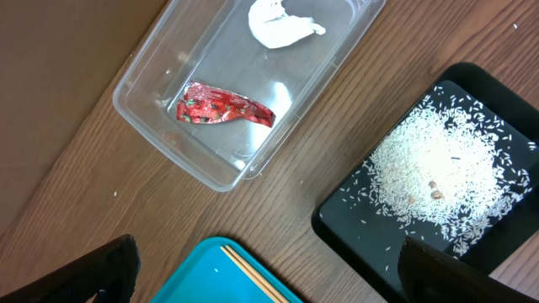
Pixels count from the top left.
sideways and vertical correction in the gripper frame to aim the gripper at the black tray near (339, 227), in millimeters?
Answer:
To line the gripper up with the black tray near (339, 227) in its own frame, it should move 97 millimeters to the right and 176 millimeters down.
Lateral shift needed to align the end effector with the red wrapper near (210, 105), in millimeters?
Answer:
Relative to the jaws, the side-to-side position of the red wrapper near (210, 105) is 79 millimeters to the left.
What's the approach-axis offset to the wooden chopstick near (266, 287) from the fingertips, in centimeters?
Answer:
Only counting the approach direction, the wooden chopstick near (266, 287) is forward of the fingertip plane by 19.5 centimeters.
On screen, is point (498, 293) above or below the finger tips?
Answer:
Point (498, 293) appears below the finger tips in the frame.
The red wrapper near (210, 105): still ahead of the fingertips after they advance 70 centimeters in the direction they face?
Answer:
nope
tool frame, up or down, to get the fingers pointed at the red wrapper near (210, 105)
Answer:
To aim directly at the red wrapper near (210, 105), the end effector must shift, in its own frame, down.
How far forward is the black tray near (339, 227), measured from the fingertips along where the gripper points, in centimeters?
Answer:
The forward offset of the black tray near (339, 227) from the gripper's fingertips along the tool axis is 22.0 centimeters.
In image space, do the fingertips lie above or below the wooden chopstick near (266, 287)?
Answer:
The fingertips appear above the wooden chopstick near (266, 287) in the picture.
